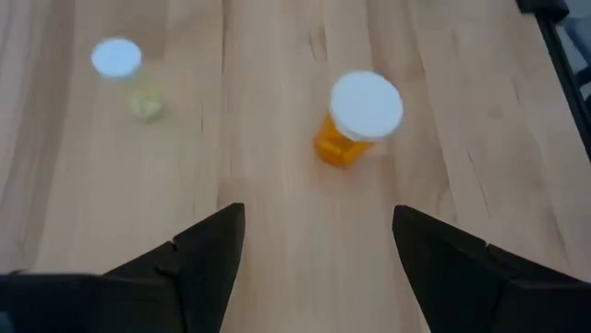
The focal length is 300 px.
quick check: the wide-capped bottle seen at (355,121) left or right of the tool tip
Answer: right
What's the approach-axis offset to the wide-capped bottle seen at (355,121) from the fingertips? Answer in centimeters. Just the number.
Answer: 7.5
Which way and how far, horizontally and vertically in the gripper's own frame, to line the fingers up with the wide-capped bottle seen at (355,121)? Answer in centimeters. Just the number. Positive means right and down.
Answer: (2.3, -2.2)
